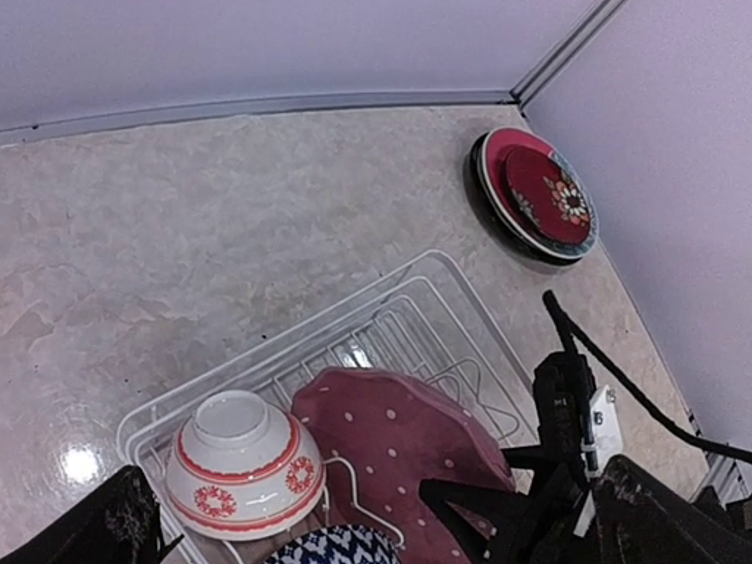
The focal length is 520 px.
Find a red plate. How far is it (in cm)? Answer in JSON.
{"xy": [547, 194], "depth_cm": 70.3}
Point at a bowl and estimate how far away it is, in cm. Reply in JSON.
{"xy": [246, 473], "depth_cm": 28.1}
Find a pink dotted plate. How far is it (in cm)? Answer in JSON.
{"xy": [400, 429], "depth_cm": 31.0}
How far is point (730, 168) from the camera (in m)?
0.641
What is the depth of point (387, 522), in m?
0.331
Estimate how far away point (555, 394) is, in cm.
23.7
